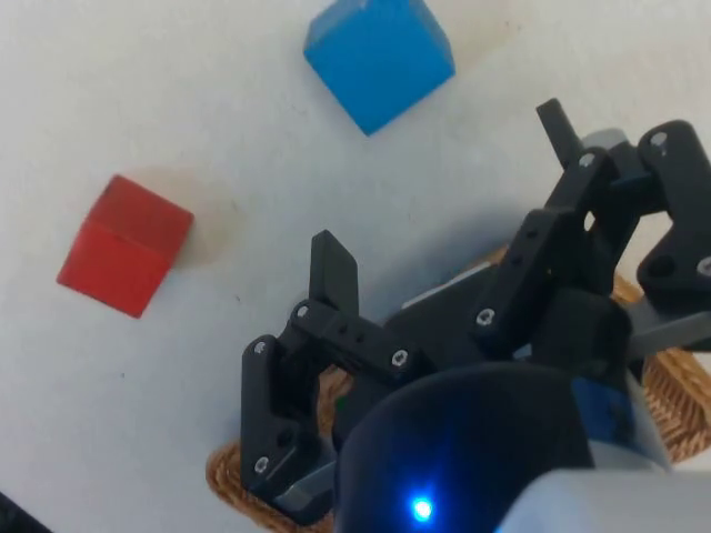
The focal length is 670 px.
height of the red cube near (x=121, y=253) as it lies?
The red cube near (x=121, y=253) rises 5.0 cm from the table.

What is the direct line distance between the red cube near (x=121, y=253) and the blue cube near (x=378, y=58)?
The direct distance between the red cube near (x=121, y=253) and the blue cube near (x=378, y=58) works out to 17.0 cm.

